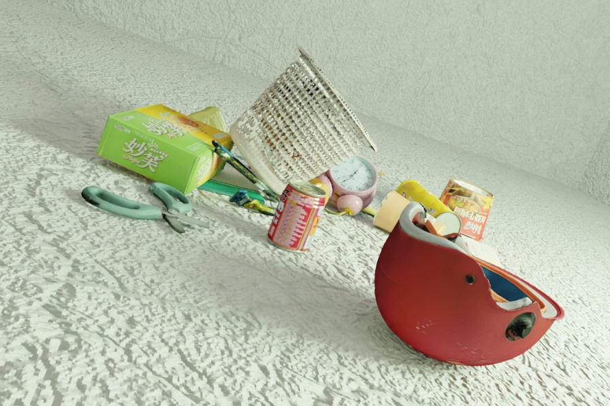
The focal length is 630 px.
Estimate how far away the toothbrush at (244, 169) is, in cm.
106.6
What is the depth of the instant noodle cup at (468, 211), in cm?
144.4
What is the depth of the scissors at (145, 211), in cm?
86.0
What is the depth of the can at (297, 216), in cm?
93.0
